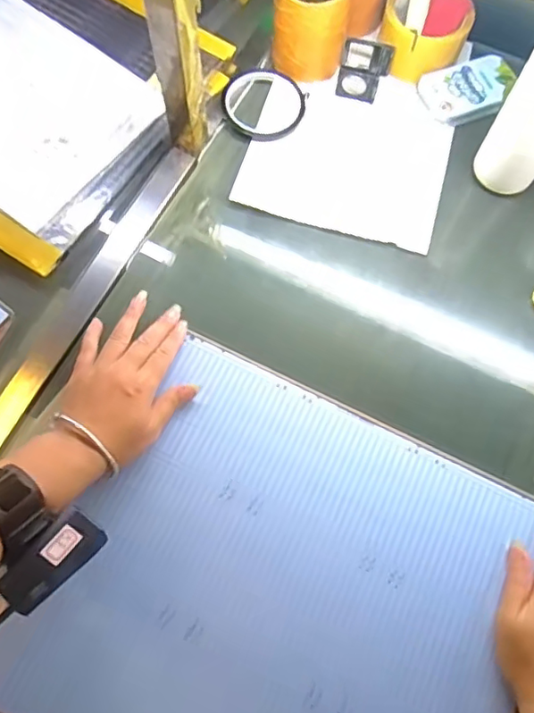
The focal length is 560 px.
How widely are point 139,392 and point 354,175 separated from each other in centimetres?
33.2

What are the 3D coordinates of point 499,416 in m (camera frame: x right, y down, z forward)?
(0.213, 0.055, 0.511)

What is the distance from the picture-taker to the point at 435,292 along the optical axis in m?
0.556

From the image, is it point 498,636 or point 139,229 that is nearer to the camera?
point 498,636

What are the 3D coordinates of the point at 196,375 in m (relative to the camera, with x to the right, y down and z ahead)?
(-0.066, 0.018, 0.521)

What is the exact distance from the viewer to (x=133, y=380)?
1.553 feet

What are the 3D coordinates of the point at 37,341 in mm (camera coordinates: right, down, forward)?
(-218, -14, 530)

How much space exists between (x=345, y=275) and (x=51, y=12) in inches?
17.79

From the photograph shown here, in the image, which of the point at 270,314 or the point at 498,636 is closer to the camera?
the point at 498,636

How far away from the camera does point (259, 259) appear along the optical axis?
564 millimetres

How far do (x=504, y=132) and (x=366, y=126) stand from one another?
0.150 m

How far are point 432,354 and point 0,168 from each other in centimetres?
53.7

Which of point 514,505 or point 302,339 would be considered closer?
point 514,505

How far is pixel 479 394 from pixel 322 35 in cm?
40.2

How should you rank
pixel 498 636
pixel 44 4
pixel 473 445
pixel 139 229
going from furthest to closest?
1. pixel 44 4
2. pixel 139 229
3. pixel 473 445
4. pixel 498 636

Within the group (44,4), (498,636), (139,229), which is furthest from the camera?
(44,4)

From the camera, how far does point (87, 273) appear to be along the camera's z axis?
554mm

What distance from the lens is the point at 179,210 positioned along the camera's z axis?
584mm

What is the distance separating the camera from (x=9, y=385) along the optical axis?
0.521 m

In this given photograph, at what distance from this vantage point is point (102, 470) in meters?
0.443

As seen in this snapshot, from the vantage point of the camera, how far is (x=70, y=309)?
0.540 metres

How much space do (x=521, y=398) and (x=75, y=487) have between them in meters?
0.398

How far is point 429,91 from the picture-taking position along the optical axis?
0.613m
